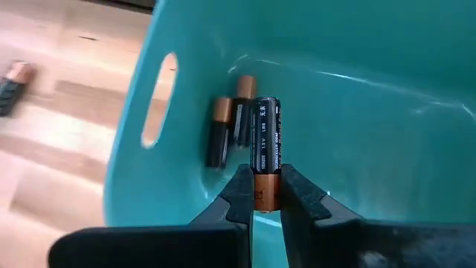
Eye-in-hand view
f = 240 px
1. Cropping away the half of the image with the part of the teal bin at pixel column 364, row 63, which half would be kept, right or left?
left
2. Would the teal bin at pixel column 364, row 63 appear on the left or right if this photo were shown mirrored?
left
